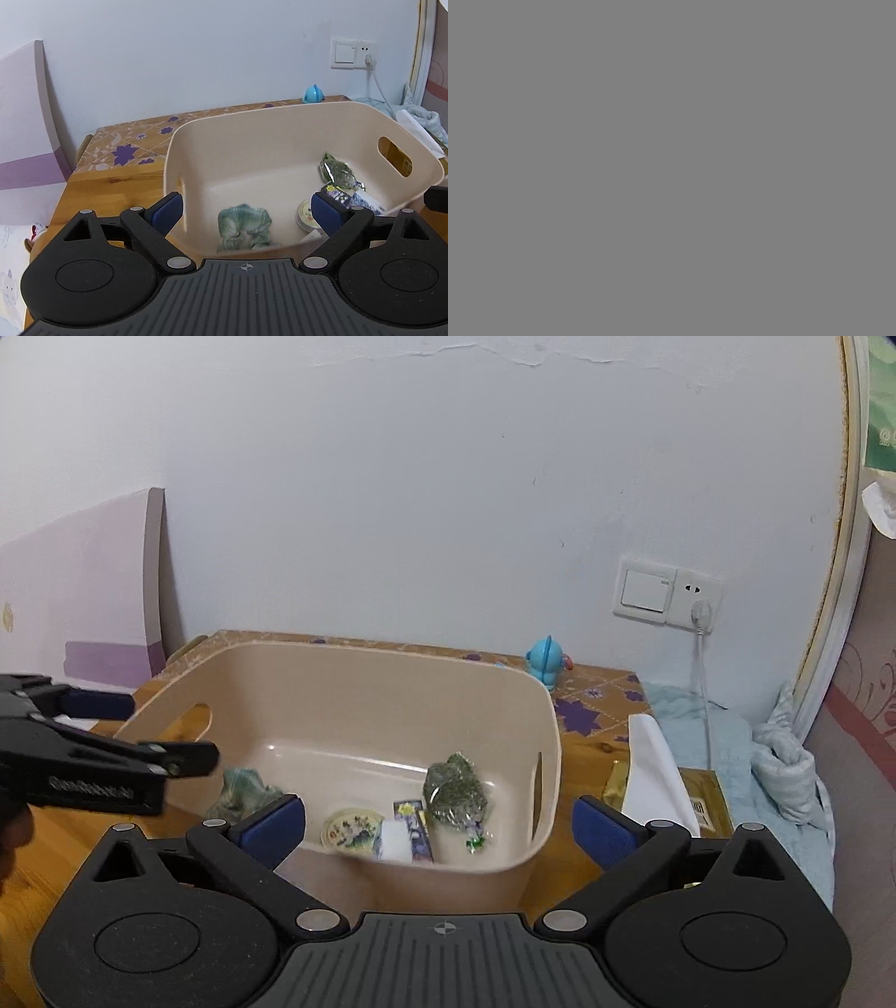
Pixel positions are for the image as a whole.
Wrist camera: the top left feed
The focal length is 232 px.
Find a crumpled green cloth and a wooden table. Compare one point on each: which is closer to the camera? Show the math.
Crumpled green cloth: pixel (245, 227), depth: about 25.3 cm
Wooden table: pixel (103, 188), depth: about 35.5 cm
Depths: 25.3 < 35.5
Closer to the camera: crumpled green cloth
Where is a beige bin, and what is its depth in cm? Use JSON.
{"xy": [403, 136], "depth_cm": 26.4}
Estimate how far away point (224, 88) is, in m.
0.59
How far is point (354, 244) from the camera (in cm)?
7.1
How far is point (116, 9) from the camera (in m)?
0.41
